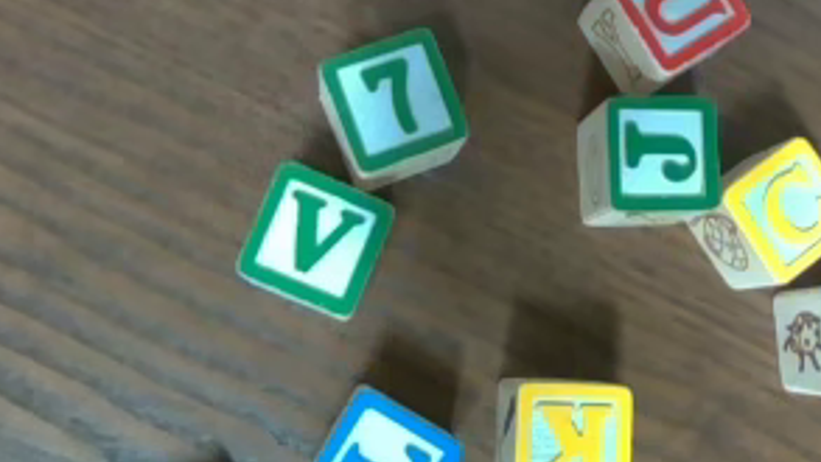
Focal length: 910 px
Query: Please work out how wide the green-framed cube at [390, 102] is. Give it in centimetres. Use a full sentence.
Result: To fit around the green-framed cube at [390, 102], the fingers should spread 3.2 centimetres.
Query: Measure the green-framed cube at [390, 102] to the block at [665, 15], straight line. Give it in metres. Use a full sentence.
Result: The block at [665, 15] lies at a distance from the green-framed cube at [390, 102] of about 0.075 metres.
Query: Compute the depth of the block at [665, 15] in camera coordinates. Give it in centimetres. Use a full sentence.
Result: The block at [665, 15] has a depth from the camera of 23.6 centimetres.
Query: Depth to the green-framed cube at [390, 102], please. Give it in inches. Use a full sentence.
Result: From the lens, the green-framed cube at [390, 102] is about 8.8 inches away.
